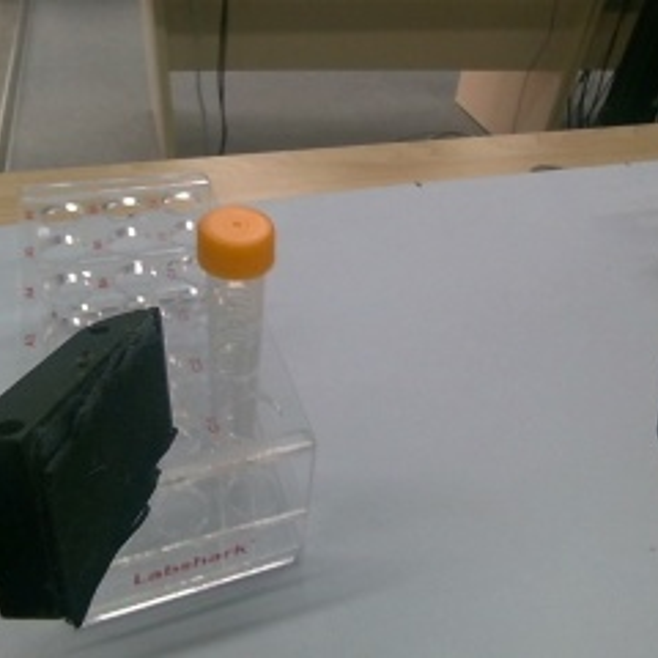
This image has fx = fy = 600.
How wide do my fingers need to spread to hold the orange cap? Use a full sentence. Side to side, the width of the orange cap is about 19 mm.
